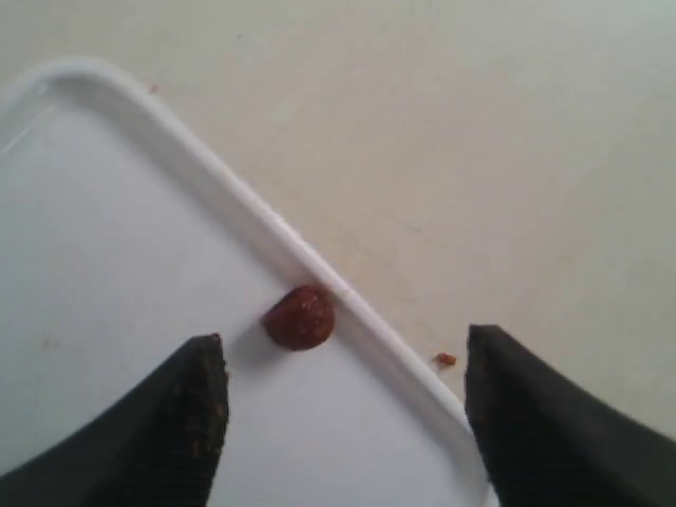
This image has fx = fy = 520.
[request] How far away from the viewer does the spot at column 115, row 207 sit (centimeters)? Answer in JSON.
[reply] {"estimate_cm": 21.1}
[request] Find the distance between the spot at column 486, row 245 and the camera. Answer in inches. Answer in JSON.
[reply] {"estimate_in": 9.2}
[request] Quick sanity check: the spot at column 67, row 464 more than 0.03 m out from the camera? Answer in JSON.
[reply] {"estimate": true}
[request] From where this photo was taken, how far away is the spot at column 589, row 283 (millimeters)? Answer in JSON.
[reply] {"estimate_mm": 240}
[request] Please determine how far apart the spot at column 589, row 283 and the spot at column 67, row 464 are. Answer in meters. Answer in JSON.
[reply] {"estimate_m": 0.229}
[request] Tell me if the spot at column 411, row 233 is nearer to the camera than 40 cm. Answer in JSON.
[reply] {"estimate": true}
